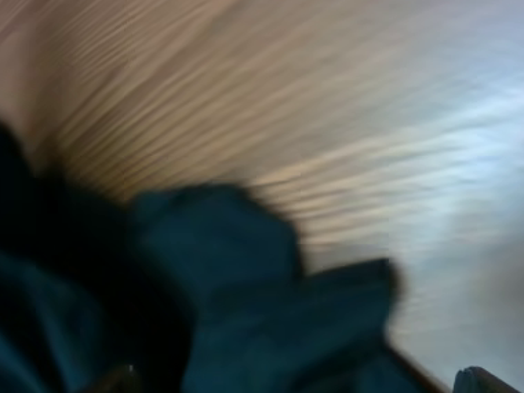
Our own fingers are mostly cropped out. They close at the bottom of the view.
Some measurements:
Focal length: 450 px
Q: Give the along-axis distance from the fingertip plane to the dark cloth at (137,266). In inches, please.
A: About 8.5 in, forward only.
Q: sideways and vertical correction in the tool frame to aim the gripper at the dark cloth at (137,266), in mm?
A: The gripper should go 120 mm left and 95 mm down.
